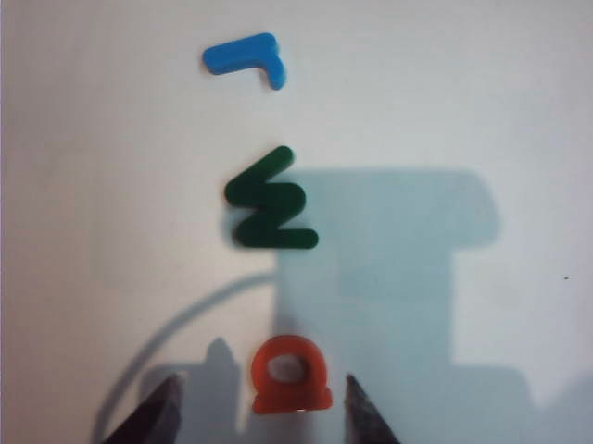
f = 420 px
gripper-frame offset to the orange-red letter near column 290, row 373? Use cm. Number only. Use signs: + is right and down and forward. [0.5, 2.4, 2.3]
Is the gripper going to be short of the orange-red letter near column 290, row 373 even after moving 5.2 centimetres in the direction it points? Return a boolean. false
